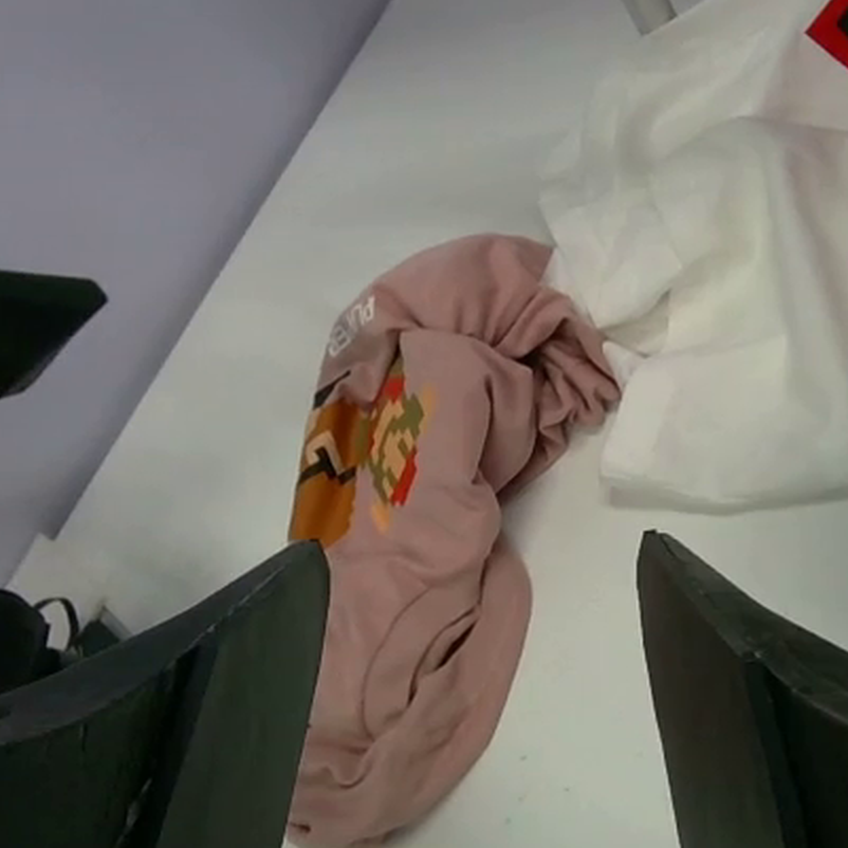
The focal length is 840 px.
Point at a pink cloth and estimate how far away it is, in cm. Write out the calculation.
Location: (457, 375)
Edges: (300, 836), (521, 239)
Span in pixels = sqrt((521 - 300)^2 + (836 - 239)^2) = 637 px
Actual span: about 34.5 cm
Depth = focal length * actual span / span in pixels = 840 * 34.5 / 637 = 45.5 cm
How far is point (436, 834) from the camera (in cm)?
40.4
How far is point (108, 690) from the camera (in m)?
0.078
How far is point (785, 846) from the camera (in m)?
0.067
